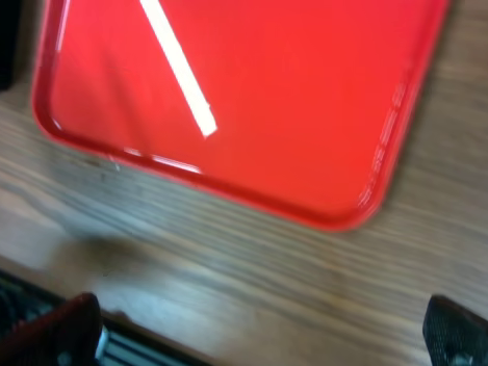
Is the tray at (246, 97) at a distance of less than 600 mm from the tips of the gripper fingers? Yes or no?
Yes.
